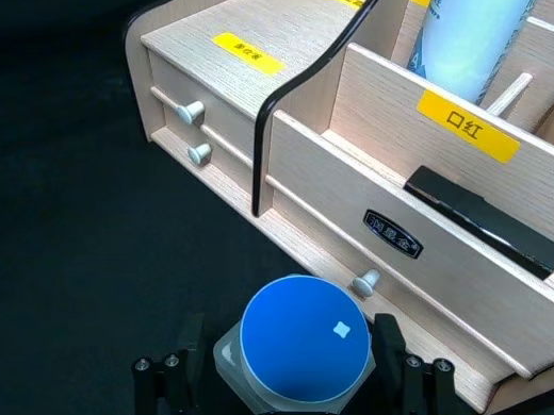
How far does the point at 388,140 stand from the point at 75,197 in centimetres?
20.3

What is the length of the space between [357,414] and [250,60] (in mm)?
200

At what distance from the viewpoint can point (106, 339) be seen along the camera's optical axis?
0.221 meters

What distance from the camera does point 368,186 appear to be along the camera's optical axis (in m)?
0.187

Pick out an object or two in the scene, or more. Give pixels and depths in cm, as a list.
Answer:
- blue lid (302, 347): 17.2 cm

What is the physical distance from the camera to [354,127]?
0.819 feet

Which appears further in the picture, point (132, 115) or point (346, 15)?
point (132, 115)

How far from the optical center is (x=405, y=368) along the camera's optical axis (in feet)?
0.446

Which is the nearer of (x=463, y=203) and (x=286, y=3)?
(x=463, y=203)

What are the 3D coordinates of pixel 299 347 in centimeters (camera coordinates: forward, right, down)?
(17.2, 0.9, 5.7)

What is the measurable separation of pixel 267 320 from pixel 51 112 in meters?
0.259

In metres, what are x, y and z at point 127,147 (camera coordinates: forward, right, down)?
(0.306, -0.110, -0.045)

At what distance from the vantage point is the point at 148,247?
0.842 ft

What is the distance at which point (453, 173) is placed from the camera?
0.716 ft

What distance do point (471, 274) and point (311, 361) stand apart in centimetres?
7.4

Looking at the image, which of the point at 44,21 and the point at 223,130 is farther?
the point at 44,21

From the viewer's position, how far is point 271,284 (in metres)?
0.188

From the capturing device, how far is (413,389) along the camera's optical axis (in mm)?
128
